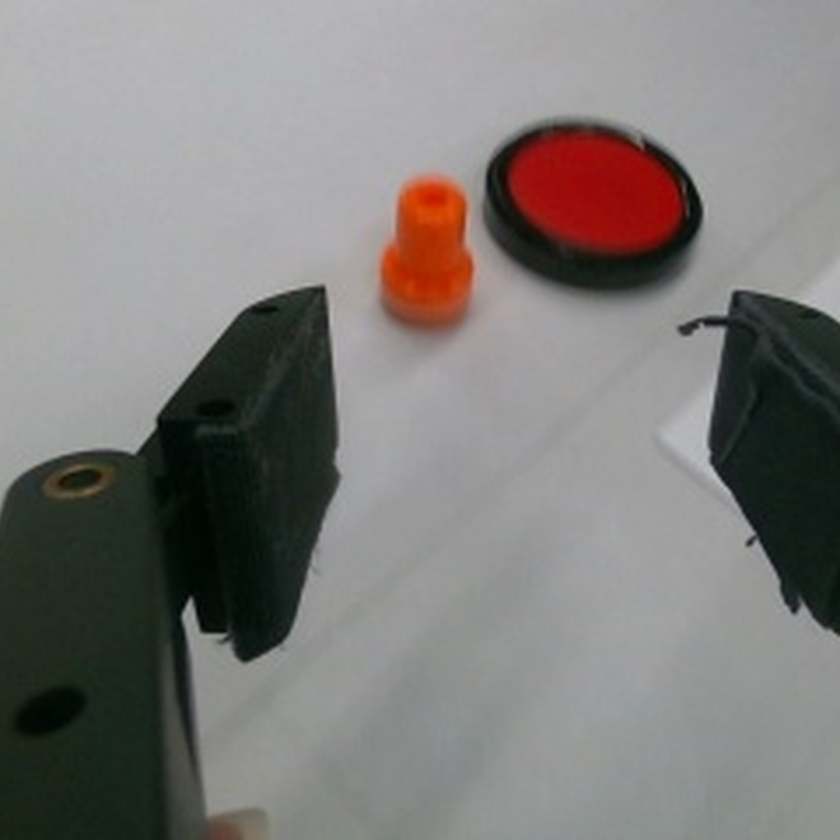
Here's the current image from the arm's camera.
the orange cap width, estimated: 2.2 cm.
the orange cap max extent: 3.9 cm.
